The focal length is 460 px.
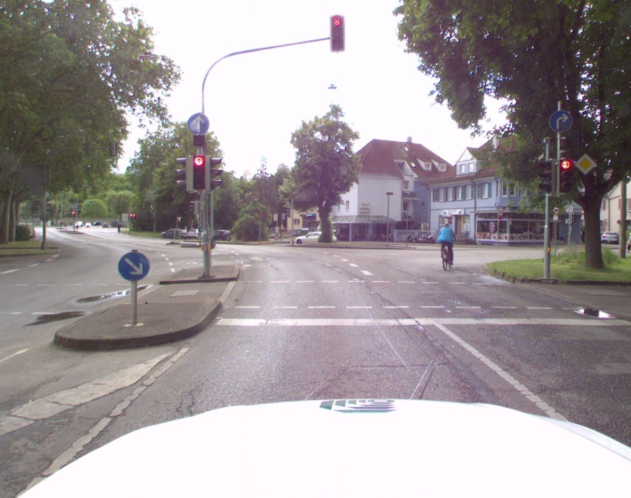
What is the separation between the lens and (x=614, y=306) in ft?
28.1

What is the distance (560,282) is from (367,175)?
1862 inches

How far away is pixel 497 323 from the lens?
7.05m

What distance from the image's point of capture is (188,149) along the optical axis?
74215 millimetres

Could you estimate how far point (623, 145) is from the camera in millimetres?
13804

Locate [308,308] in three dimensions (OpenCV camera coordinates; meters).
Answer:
(-0.09, 1.06, 8.44)

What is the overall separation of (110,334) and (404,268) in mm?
12311

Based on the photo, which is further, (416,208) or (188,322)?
(416,208)

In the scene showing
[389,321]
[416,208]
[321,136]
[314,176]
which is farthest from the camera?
[416,208]

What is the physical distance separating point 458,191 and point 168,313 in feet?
159

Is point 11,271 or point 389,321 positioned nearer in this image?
point 389,321

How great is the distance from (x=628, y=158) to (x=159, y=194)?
7116cm

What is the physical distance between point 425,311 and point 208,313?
3737mm

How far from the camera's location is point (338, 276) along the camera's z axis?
541 inches

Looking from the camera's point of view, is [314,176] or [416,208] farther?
[416,208]

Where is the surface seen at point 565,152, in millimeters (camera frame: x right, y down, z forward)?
(8922, -3373, 15498)

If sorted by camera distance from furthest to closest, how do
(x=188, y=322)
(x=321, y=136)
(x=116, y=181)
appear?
1. (x=116, y=181)
2. (x=321, y=136)
3. (x=188, y=322)

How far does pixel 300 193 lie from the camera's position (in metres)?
39.8

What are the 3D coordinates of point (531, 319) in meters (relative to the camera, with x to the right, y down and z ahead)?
(3.61, 1.15, 7.44)

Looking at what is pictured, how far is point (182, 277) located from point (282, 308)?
6.09 m

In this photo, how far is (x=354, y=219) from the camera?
5881 cm

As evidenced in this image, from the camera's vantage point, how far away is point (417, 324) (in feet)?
23.3

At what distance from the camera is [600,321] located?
723 centimetres
